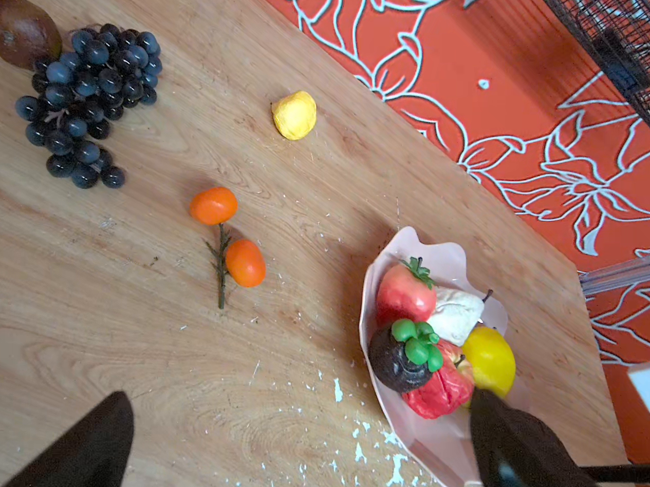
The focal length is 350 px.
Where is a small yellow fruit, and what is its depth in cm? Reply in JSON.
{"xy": [293, 110], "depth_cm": 41.8}
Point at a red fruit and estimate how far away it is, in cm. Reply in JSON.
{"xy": [443, 394], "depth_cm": 33.6}
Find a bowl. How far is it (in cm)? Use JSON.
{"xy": [437, 442], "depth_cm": 35.2}
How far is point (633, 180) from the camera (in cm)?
63.6
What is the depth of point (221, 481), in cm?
26.3
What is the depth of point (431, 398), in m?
0.342
